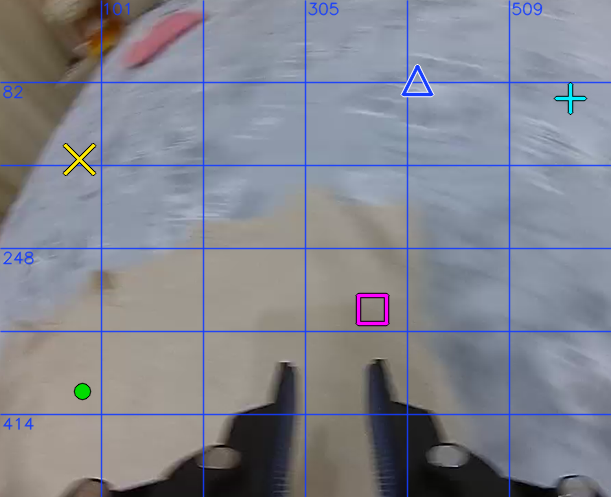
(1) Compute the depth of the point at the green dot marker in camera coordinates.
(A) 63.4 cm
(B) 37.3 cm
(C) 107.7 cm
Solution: (B) 37.3 cm
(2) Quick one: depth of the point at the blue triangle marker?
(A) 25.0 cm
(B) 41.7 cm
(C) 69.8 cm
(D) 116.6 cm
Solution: (B) 41.7 cm
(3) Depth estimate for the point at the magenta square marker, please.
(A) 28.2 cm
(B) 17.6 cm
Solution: (A) 28.2 cm
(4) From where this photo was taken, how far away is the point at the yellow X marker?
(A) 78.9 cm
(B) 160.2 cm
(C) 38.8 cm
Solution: (A) 78.9 cm
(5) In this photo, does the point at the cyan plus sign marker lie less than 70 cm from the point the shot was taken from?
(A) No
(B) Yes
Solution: (B) Yes
